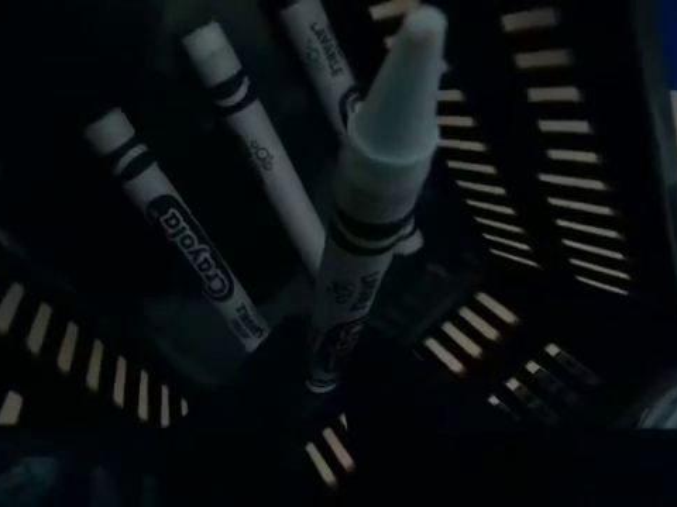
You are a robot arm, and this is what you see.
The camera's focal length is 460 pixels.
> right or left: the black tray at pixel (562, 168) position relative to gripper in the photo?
right
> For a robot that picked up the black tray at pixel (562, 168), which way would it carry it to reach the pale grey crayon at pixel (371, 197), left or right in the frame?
left
